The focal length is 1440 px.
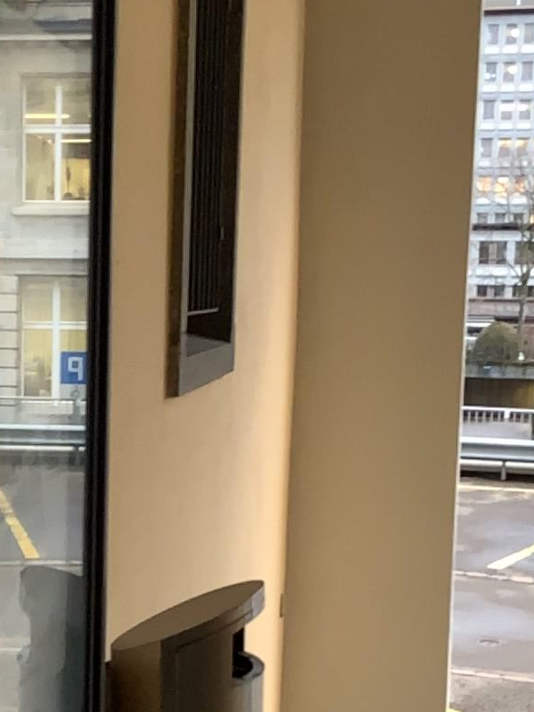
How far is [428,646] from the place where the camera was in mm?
4094

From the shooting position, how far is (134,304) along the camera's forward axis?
6.12 ft

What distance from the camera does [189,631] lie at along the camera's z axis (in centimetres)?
161

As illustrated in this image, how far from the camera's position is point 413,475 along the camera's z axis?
4068 mm

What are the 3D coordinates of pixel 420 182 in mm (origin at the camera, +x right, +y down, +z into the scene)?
(417, -473, 4044)

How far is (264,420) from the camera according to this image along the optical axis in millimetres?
3049

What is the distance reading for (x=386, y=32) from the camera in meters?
4.03

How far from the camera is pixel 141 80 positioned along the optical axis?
1857 mm

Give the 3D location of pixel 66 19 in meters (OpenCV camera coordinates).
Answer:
(-0.18, -0.30, 1.28)

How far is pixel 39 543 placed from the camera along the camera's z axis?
1.29 metres

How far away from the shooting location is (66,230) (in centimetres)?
132
